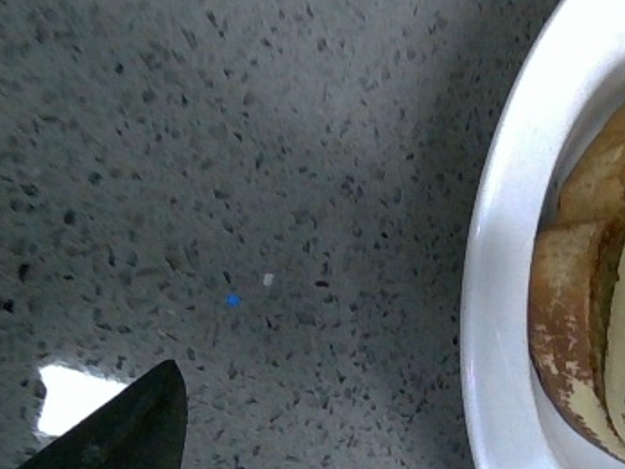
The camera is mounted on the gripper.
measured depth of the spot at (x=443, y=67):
0.165 m.
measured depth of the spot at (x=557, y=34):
0.143 m.
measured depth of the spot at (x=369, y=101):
0.156 m.
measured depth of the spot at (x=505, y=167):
0.138 m.
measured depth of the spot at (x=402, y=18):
0.159 m.
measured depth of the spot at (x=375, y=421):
0.162 m.
